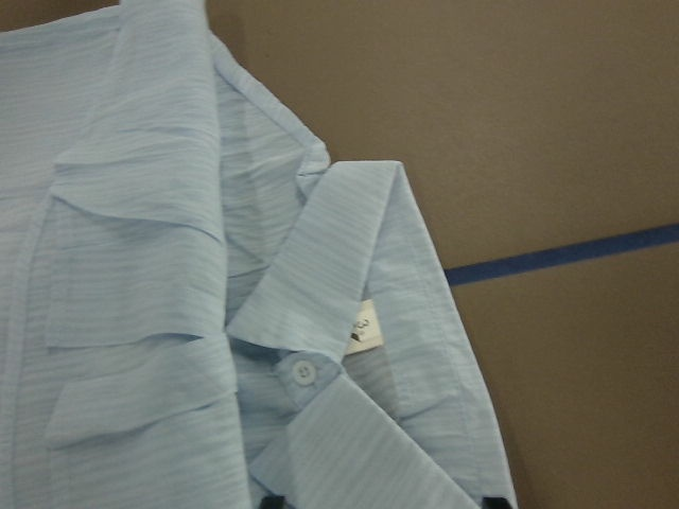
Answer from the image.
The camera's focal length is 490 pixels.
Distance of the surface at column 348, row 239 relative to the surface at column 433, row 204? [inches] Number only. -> 2.1
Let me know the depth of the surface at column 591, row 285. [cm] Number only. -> 24.8
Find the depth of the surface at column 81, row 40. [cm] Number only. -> 37.2
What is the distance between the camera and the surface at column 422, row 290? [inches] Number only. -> 10.0
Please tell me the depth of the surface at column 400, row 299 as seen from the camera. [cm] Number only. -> 25.3
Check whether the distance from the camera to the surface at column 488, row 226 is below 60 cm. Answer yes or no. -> Yes.
